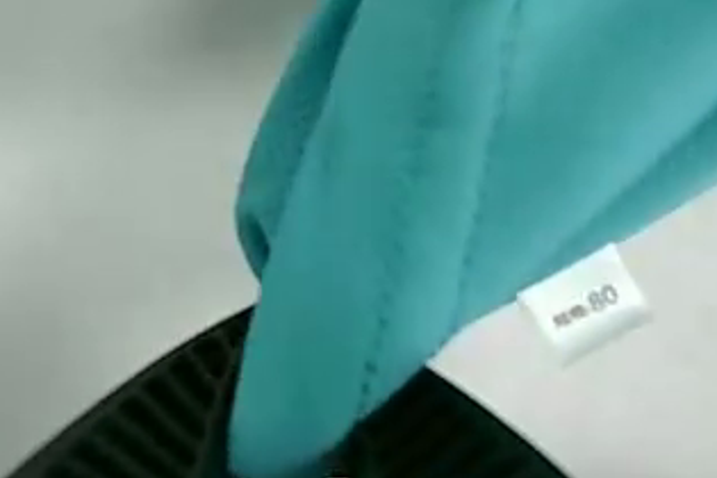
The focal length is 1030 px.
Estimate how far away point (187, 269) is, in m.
0.185
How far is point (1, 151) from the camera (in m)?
0.170
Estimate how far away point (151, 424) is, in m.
0.108
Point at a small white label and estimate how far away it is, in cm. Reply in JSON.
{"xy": [581, 308], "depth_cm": 19.9}
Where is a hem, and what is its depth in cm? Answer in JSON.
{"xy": [310, 335], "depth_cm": 11.4}
